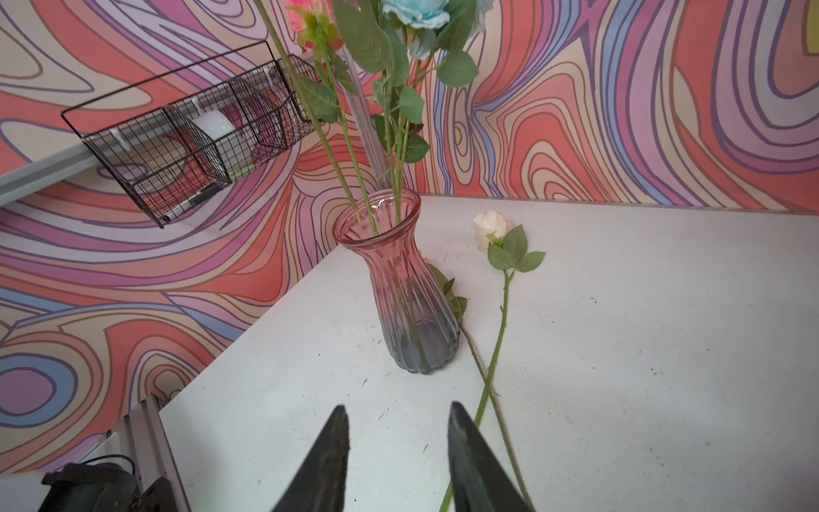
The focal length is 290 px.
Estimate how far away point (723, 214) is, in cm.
41.9
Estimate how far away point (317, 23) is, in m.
0.347
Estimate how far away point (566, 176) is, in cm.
57.1
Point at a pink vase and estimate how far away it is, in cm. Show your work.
Location: (419, 326)
Edge pixels: (370, 203), (446, 361)
Span in pixels = √((446 - 370)² + (361 - 203)²) = 175 px
True span ≈ 21.1 cm
Depth = focal length × true span / span in pixels = 290 × 21.1 / 175 = 35.0 cm
